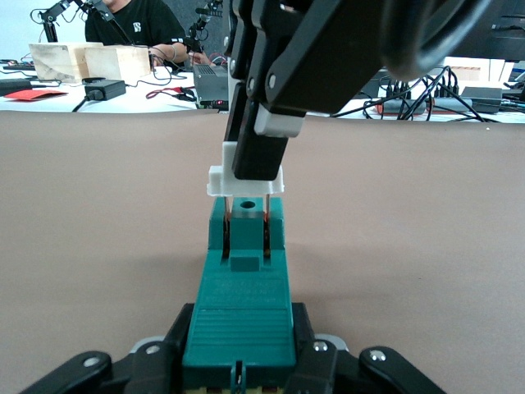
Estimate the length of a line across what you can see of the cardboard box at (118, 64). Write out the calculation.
Actual size ≈ 18.6 cm
Opposite edges: (88, 64), (149, 64)
Size in the image = 149 − 88 = 61 px
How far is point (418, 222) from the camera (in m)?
0.262
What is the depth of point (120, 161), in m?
0.364
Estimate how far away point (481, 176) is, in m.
0.353
